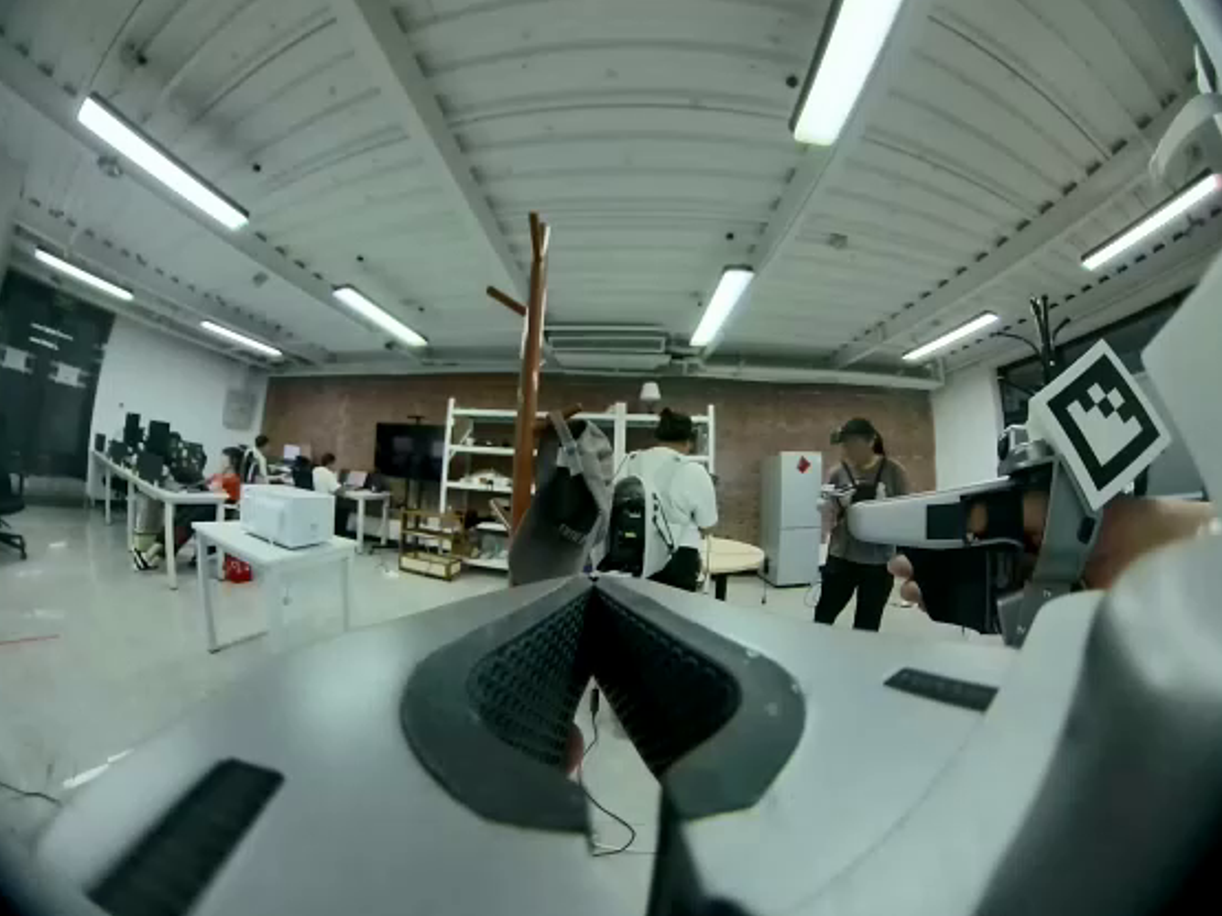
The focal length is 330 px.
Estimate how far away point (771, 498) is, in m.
3.490
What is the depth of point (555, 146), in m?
1.461
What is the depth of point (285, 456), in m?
4.270
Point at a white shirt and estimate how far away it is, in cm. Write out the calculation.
Pixel: (683, 489)
Edge pixels: (649, 449), (705, 528)
Size in pixels = √((705 − 649)² + (528 − 449)²) = 97 px
True size ≈ 47.8 cm
Depth = focal length × true size / size in pixels = 330 × 47.8 / 97 = 162.6 cm
